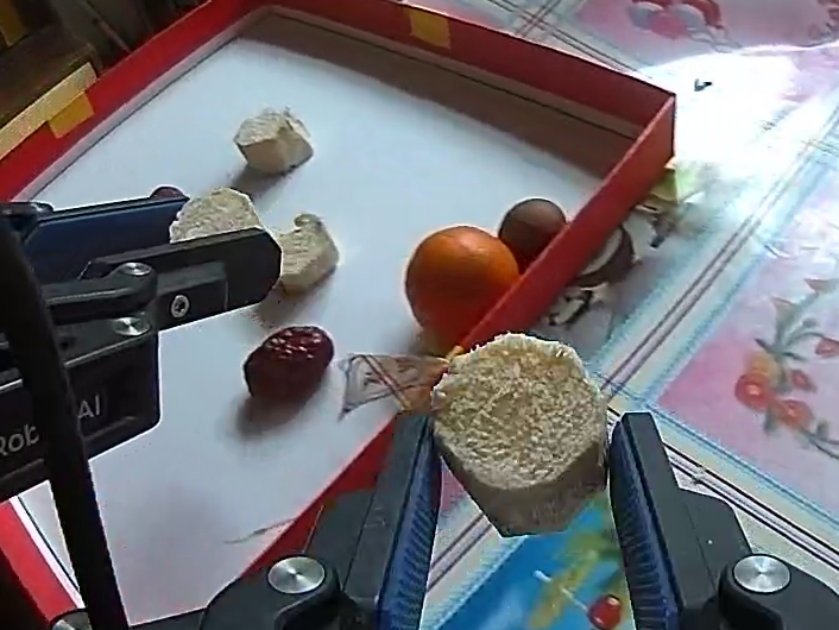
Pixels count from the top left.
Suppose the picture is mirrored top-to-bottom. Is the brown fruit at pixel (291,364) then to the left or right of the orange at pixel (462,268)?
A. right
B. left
B. left
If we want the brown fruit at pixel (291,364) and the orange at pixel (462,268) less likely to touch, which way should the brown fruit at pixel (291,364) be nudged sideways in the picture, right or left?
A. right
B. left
B. left
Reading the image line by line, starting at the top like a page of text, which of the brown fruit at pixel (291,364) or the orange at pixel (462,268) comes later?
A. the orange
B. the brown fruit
B. the brown fruit
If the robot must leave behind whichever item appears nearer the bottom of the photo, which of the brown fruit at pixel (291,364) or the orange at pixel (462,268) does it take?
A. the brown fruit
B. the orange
B. the orange
